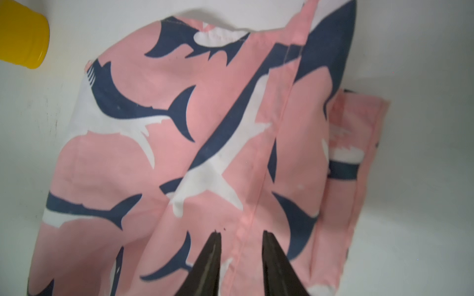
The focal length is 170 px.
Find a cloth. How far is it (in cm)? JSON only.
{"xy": [219, 136], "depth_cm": 13.7}
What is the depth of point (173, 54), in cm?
15.2
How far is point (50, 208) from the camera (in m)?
0.16
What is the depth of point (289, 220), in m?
0.12
